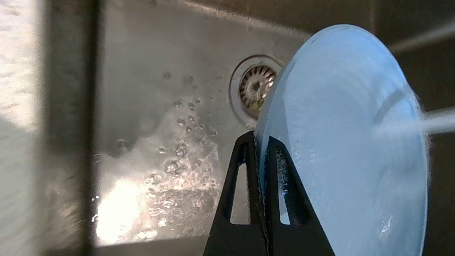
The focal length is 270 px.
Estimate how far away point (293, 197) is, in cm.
10.4
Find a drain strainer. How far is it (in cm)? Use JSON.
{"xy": [256, 70], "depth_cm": 40.8}
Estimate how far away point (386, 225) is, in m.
0.211
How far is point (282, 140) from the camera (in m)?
0.160
